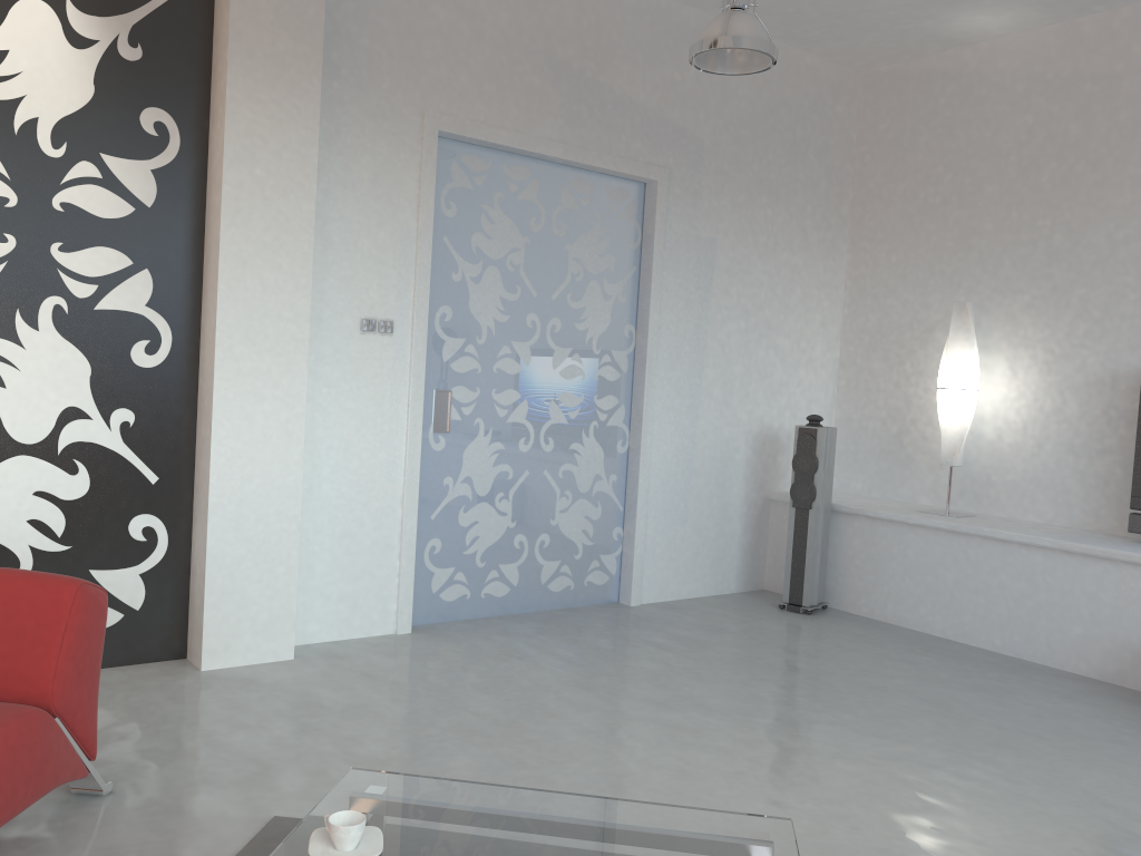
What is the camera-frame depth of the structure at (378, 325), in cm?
468.6
